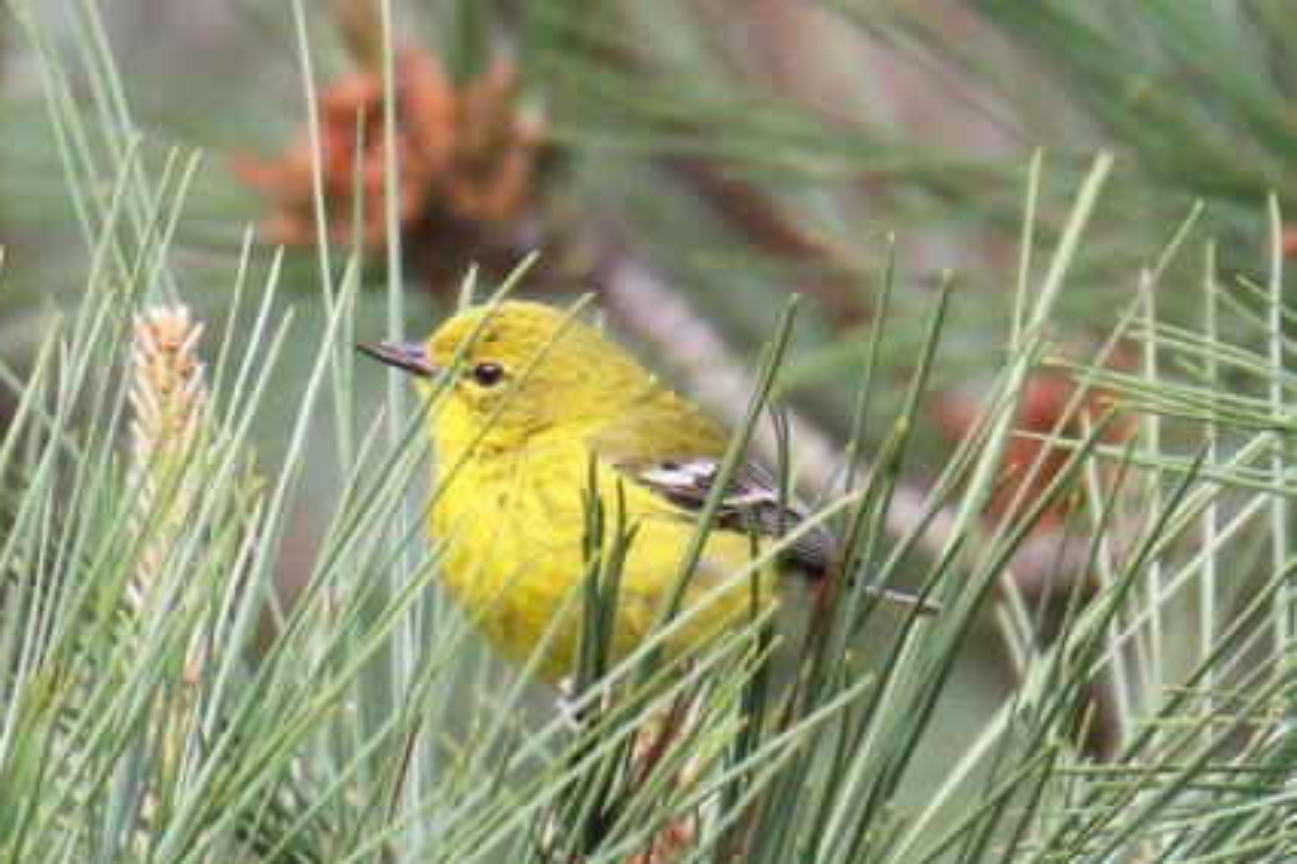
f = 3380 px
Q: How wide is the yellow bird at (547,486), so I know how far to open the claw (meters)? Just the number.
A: 0.060
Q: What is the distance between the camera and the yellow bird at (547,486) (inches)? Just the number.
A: 25.3
